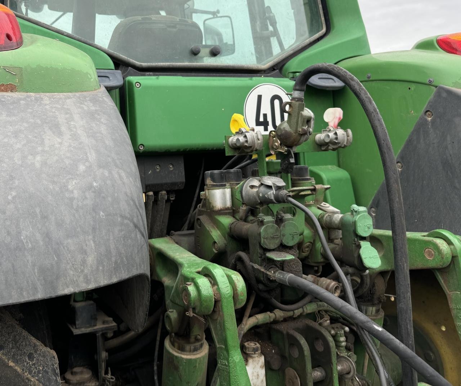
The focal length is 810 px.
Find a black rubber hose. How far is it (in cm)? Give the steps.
Location: (262, 294)
Endpoints: (235, 259), (298, 308)
Apparent size = sqrt((298 - 235)^2 + (308 - 259)^2) = 80 px
Real size ≈ 26.6 cm
Depth = focal length * real size / apparent size = 810 * 26.6 / 80 = 269.3 cm
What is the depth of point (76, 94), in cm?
229.8
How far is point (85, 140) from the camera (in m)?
2.17
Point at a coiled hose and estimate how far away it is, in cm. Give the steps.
Location: (159, 215)
Endpoints: (155, 238), (164, 190)
Apparent size = sqrt((164 - 155)^2 + (238 - 190)^2) = 49 px
Real size ≈ 18.8 cm
Depth = focal length * real size / apparent size = 810 * 18.8 / 49 = 310.8 cm
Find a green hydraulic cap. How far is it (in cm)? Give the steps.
Location: (362, 220)
Endpoints: (356, 205), (367, 236)
Apparent size = sqrt((367 - 356)^2 + (236 - 205)^2) = 33 px
Real size ≈ 10.8 cm
Depth = focal length * real size / apparent size = 810 * 10.8 / 33 = 265.1 cm
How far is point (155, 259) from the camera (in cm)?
279.3
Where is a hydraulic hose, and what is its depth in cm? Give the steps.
Location: (194, 197)
Endpoints: (185, 229), (204, 157)
Apparent size = sqrt((204 - 185)^2 + (229 - 157)^2) = 74 px
Real size ≈ 30.0 cm
Depth = focal length * real size / apparent size = 810 * 30.0 / 74 = 328.4 cm
